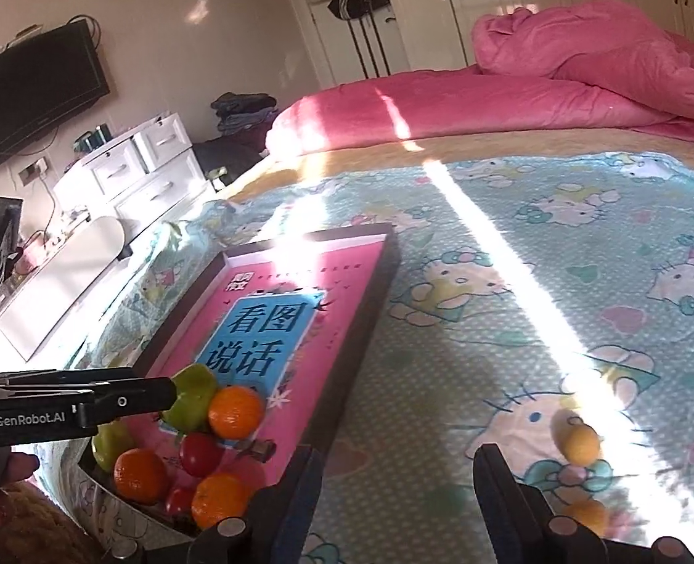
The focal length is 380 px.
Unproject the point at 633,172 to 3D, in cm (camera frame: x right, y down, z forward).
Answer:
(37.0, -17.1, 38.8)

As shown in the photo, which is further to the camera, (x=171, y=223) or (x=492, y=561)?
(x=171, y=223)

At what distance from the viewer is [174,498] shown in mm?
190

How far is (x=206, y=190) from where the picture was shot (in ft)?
5.457

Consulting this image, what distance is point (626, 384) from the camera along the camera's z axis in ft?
0.579

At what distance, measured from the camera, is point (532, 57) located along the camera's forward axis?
2.302 ft

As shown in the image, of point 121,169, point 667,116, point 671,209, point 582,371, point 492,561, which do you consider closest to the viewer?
point 492,561

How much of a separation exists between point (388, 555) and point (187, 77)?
2.452m

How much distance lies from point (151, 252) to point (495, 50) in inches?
35.31

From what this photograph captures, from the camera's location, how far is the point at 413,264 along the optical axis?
13.80 inches

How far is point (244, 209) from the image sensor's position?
66.2cm

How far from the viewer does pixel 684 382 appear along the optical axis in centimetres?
15.6

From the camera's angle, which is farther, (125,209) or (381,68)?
(381,68)

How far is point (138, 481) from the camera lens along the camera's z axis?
20.1cm

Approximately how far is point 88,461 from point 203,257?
1.017 feet

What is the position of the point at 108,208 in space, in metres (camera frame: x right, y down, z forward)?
(-0.918, -0.326, 1.231)

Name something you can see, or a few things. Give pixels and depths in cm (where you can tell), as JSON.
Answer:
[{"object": "wall television", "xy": [26, 91]}, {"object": "box", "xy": [355, 319], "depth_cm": 26.4}, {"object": "Hello Kitty sheet", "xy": [682, 294], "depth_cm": 20.9}]
